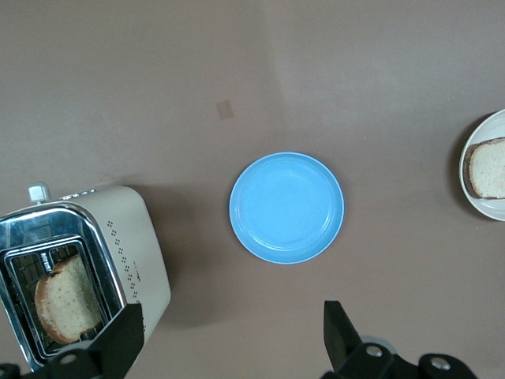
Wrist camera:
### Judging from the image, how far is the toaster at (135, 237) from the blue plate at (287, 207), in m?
About 0.258 m

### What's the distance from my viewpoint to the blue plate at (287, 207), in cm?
About 54.8 cm

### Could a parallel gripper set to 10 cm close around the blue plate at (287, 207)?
No

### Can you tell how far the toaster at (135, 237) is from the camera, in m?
About 0.467 m

